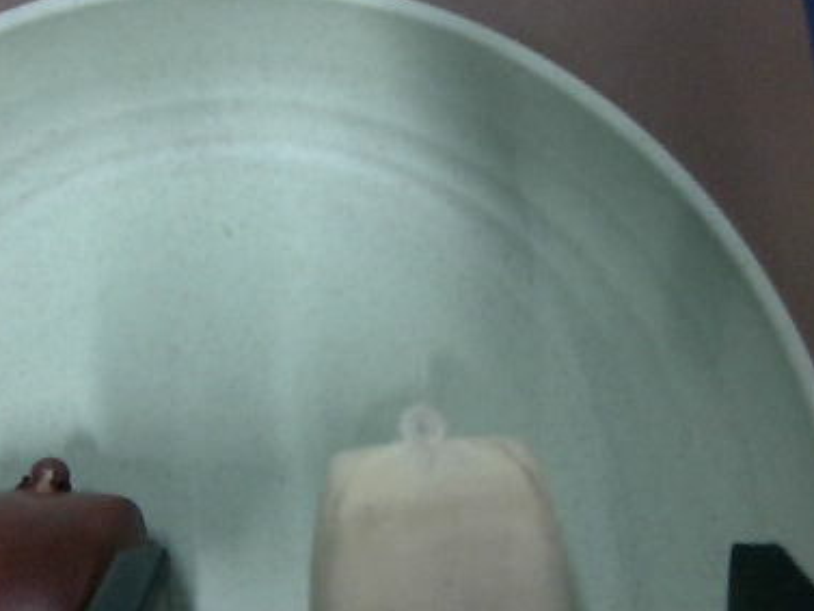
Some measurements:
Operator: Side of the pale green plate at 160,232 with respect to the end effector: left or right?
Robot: Left.
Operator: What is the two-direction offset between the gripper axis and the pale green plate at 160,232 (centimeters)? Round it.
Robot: Left: 5 centimeters, up: 5 centimeters.
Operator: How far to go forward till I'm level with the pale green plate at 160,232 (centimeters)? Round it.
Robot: 3 centimeters.
